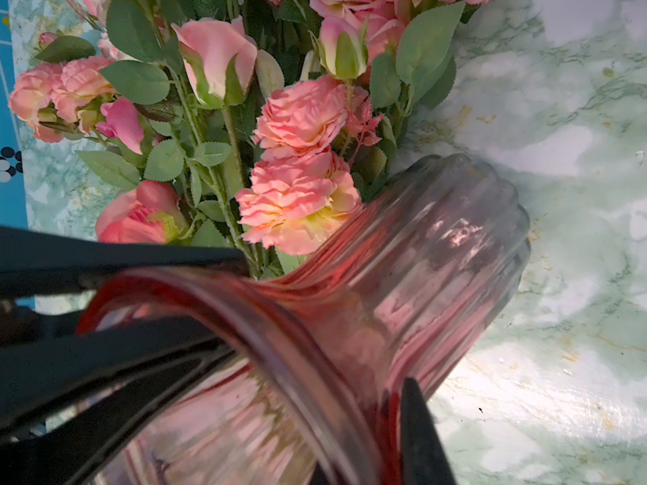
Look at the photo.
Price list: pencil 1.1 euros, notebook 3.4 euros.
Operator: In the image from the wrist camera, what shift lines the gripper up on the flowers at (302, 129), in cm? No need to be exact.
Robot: Left by 4 centimeters, then up by 2 centimeters.
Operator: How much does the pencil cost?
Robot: The pencil costs 1.1 euros.
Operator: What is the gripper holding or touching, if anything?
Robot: It appears to be gripping a pink-tinted glass vase by its rim.
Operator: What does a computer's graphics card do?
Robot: It produces the images that are shown on the computer's screen.
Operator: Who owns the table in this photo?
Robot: The photo can't show that.
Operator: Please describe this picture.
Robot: A dark gripper is at a pinkish ribbed glass vase, with pink artificial-looking roses and green leaves lying behind it on a pale green and white marbled surface.
